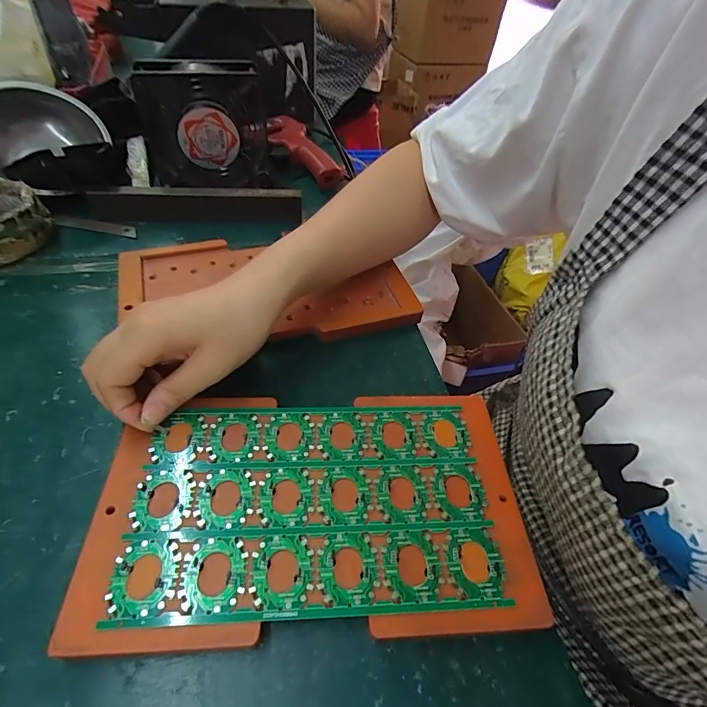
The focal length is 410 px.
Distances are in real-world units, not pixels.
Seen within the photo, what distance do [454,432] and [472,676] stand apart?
0.129 meters

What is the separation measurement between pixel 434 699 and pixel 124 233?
17.42 inches

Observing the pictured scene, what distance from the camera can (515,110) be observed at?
0.255 metres

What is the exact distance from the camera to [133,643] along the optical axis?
0.622 ft

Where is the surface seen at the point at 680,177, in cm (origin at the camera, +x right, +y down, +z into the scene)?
(14.1, -7.6, 17.7)

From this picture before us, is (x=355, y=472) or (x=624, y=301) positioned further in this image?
(x=355, y=472)

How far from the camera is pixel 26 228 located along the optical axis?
14.27 inches

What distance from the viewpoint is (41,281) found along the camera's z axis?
0.353 meters

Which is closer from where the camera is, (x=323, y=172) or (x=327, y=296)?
(x=327, y=296)

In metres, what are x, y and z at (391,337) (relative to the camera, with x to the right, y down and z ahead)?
(0.033, -0.014, 0.353)

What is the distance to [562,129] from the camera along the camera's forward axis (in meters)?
0.228

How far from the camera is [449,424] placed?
27.7cm

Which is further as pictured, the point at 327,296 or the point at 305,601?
the point at 327,296

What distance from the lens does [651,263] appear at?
18.7 centimetres

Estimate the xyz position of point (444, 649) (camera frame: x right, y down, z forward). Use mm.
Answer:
(46, 151, 209)

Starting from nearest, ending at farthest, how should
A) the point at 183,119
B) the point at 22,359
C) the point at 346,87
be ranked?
1. the point at 22,359
2. the point at 183,119
3. the point at 346,87

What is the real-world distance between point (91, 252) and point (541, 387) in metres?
0.399

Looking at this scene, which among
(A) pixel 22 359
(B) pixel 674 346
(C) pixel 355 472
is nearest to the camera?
(B) pixel 674 346

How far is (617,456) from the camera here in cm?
18.8

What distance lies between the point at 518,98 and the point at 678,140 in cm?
11.0

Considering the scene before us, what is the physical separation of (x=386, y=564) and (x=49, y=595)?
17.5 cm

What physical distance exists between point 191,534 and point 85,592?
52mm

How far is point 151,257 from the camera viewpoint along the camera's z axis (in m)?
0.367
